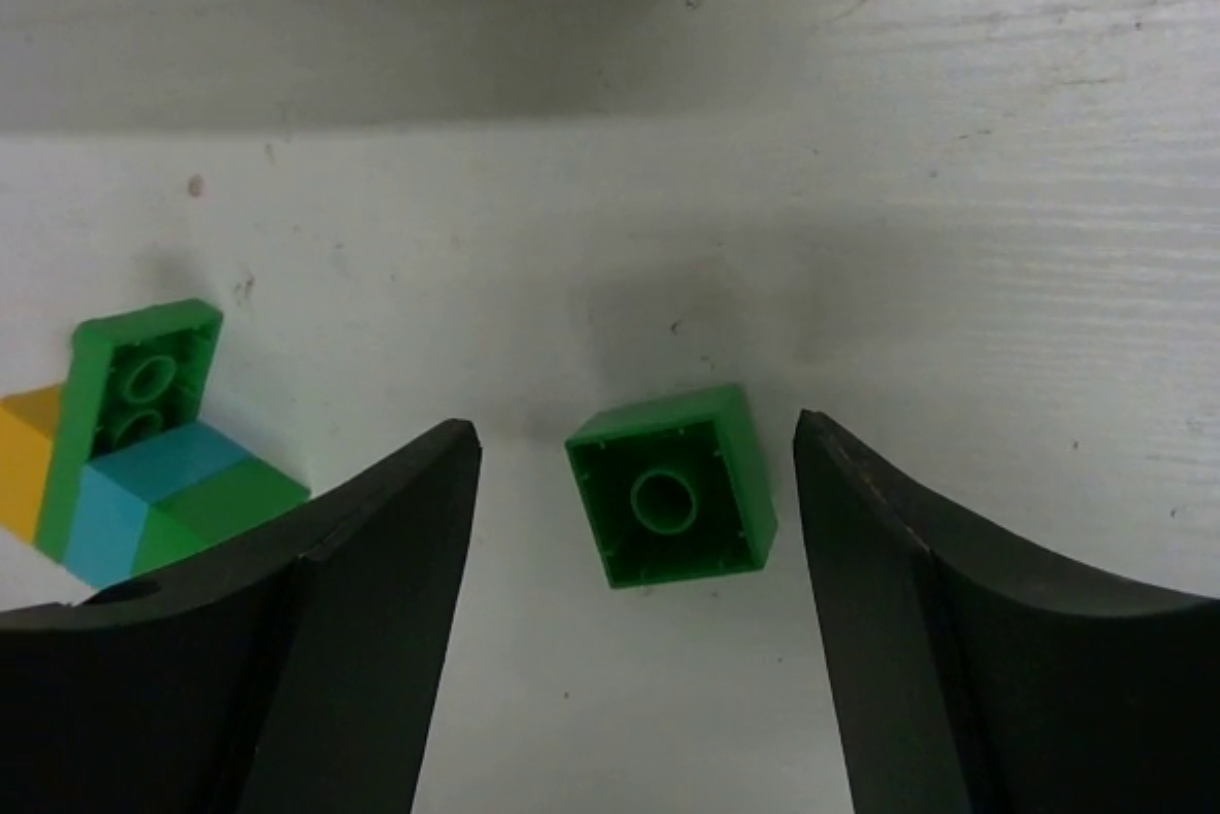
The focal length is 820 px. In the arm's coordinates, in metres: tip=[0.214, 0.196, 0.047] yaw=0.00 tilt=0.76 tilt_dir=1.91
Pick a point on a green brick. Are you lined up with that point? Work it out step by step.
Green brick: at (670, 470)
Where the gripper would land if lowered straight down: (645, 423)
Gap right in the image ≈ 0.005 m
Gap up in the image ≈ -0.008 m
Image right, in the arm's axes = (cos(yaw), sin(yaw)) = (cos(0.00), sin(0.00)) = (1.000, 0.000)
Image up, in the arm's axes = (-sin(yaw), cos(yaw)) = (0.000, 1.000)
Move = gap right × image right + gap up × image up = 0.005 × (1.000, 0.000) + (-0.008) × (0.000, 1.000) = (0.005, -0.008) m
Goal = tip + move = (0.214, 0.196) + (0.005, -0.008) = (0.219, 0.188) m
Distance to move = √(0.005² + (-0.008)²) = 0.009 m
Lined up (within 0.02 m)? 0.009 < 0.02, so yes
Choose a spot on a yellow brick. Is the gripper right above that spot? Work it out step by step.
Yellow brick: at (29, 415)
Where the gripper would land if lowered straight down: (645, 423)
Gap right in the image ≈ -0.148 m
Gap up in the image ≈ -0.006 m
Image right, in the arm's axes = (cos(yaw), sin(yaw)) = (cos(0.00), sin(0.00)) = (1.000, 0.000)
Image up, in the arm's axes = (-sin(yaw), cos(yaw)) = (0.000, 1.000)
Move = gap right × image right + gap up × image up = -0.148 × (1.000, 0.000) + (-0.006) × (0.000, 1.000) = (-0.148, -0.006) m
Goal = tip + move = (0.214, 0.196) + (-0.148, -0.006) = (0.066, 0.190) m
Distance to move = √((-0.148)² + (-0.006)²) = 0.148 m
Lined up (within 0.02 m)? 0.148 ≥ 0.02, so no
